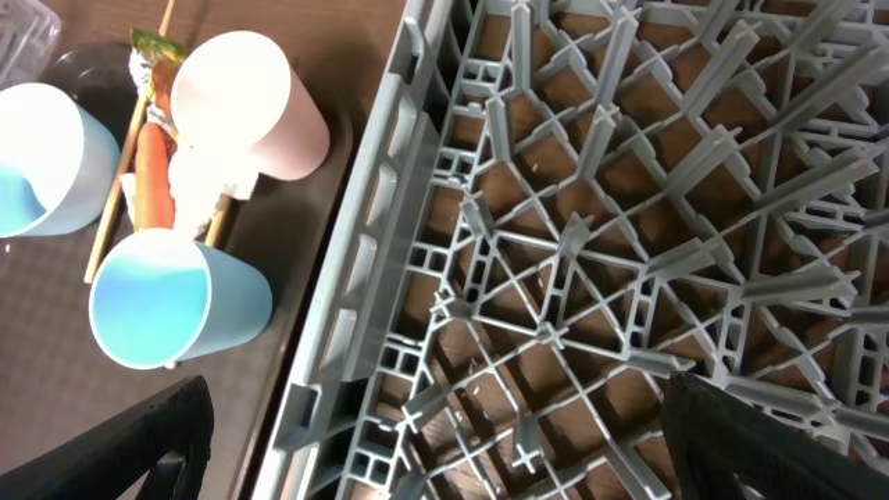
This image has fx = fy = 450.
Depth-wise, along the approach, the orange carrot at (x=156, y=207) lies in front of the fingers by 9.3in.
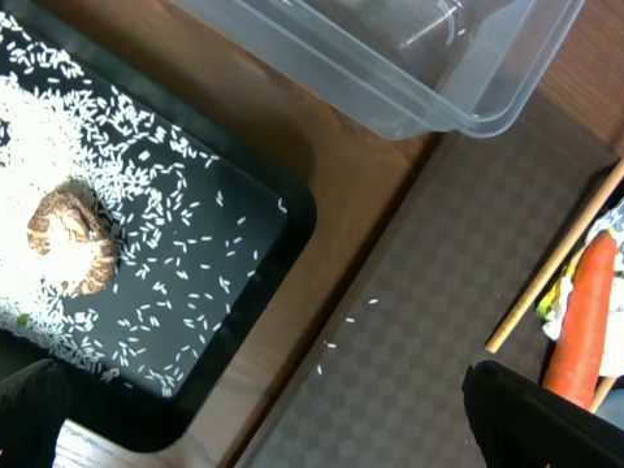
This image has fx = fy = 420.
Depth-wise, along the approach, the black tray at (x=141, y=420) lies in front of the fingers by 4.8in.
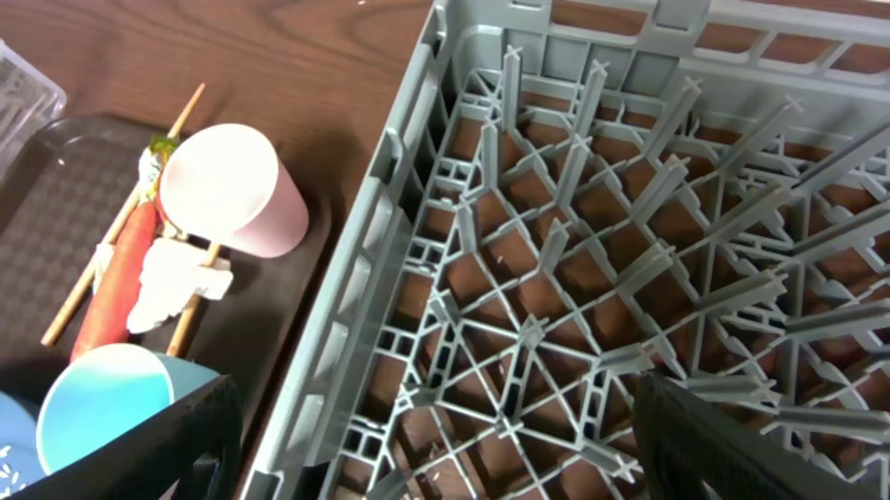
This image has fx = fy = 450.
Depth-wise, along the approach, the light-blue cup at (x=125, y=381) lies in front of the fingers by 5.5in.
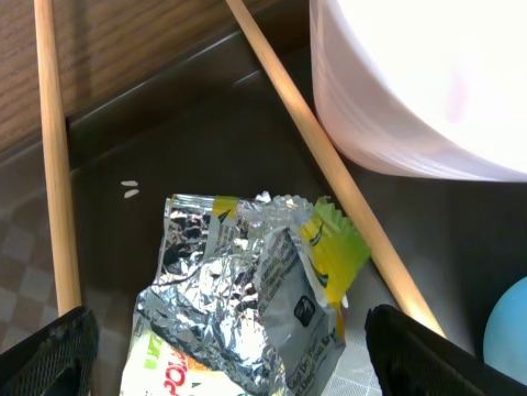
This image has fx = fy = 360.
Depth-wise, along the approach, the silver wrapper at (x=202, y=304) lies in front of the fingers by 0.5in.
